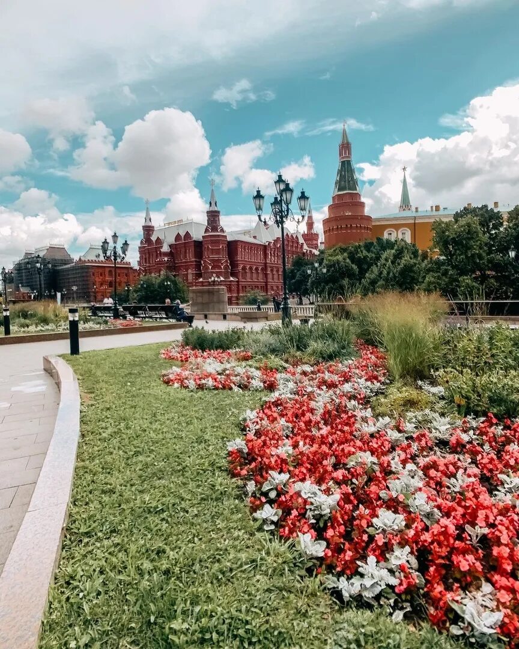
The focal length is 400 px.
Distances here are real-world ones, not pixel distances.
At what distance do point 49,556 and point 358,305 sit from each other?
7.83 m

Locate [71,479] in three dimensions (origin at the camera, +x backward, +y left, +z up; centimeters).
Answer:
(-289, 135, -111)

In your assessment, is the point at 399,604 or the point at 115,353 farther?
the point at 115,353

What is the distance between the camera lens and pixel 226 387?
5836 millimetres

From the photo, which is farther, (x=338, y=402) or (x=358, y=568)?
(x=338, y=402)

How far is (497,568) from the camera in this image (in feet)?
6.12

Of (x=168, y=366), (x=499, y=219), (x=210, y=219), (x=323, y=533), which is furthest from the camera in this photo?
(x=210, y=219)

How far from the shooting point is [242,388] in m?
5.87

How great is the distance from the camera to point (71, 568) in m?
2.12

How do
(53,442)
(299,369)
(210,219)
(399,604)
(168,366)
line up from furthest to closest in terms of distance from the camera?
1. (210,219)
2. (168,366)
3. (299,369)
4. (53,442)
5. (399,604)

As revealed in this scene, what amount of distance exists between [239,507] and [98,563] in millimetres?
868

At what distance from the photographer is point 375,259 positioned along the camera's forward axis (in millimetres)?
50812

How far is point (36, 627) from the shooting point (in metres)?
1.75

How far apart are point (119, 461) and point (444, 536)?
2416 millimetres

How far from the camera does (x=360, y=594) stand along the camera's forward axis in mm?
1919

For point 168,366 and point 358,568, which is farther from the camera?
point 168,366

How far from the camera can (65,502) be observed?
2598mm

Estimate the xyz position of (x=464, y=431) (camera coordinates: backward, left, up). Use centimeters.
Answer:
(-360, -183, -95)

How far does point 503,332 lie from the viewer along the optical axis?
5.47 meters

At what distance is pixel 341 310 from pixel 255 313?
15.7m

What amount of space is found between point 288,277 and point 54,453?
68.3m

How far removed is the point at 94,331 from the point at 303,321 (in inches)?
360

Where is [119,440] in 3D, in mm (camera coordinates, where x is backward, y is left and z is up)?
(-3709, 1288, -1067)
